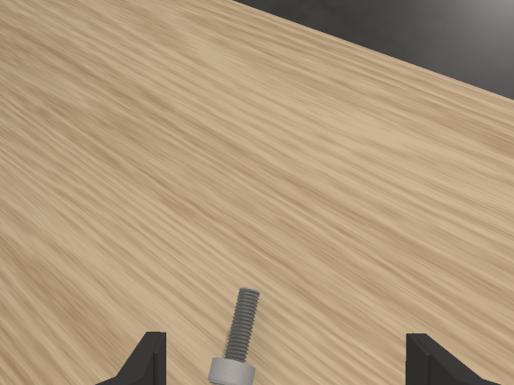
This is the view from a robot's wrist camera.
left-right and up-down from the tool axis to point (310, 60):
Right by 1.3 inches / up by 4.5 inches
point (285, 175) distance from fingertips:
5.5 inches
point (248, 148) alignment move from the gripper axis:
Left by 0.2 inches / up by 2.4 inches
the bolt depth:
8.5 inches
end effector to point (248, 148) axial:
5.7 inches
point (310, 60) approach-axis distance ahead of gripper:
6.6 inches
required lateral move for the bolt:
Left
